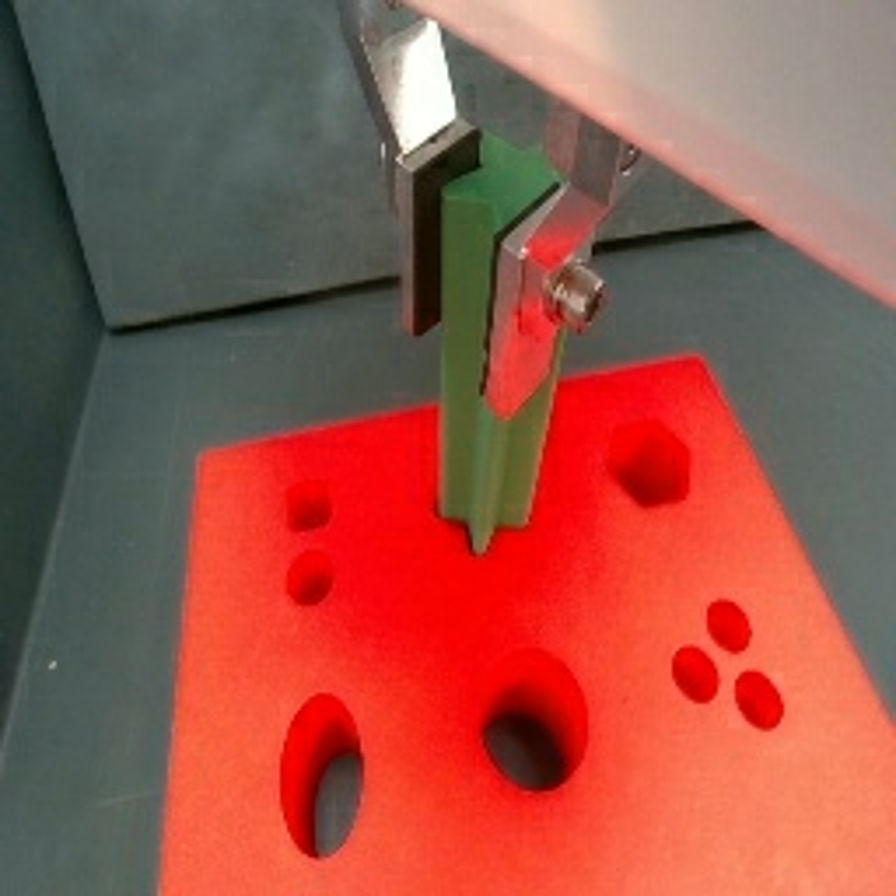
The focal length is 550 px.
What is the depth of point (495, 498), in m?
0.191
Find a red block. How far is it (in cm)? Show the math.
Position in the image: (705, 701)
Edge pixels: (183, 628), (841, 628)
Size in pixels = 841 - 183 = 658 px
Physical size ~ 23.3 cm
Depth = focal length * physical size / size in pixels = 550 * 23.3 / 658 = 19.5 cm
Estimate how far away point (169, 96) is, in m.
0.334
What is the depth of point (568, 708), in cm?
19.2
